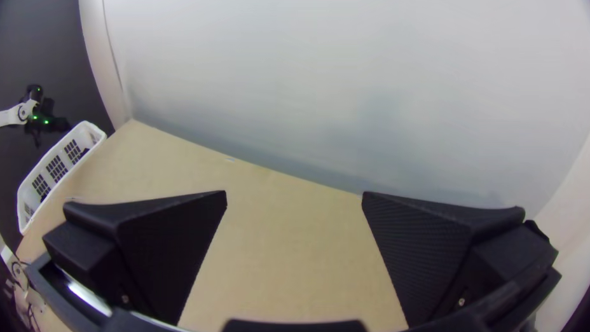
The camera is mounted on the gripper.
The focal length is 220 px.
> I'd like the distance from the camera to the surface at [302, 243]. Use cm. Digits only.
36.5
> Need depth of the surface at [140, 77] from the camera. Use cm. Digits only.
67.2
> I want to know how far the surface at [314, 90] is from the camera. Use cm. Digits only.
45.6
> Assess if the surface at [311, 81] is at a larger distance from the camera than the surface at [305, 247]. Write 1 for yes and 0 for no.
1
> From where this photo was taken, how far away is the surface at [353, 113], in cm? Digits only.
45.6
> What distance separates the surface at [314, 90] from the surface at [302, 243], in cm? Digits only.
31.5
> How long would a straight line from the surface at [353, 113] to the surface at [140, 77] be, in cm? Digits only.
82.9
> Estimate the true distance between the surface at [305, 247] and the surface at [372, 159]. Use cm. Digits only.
27.9
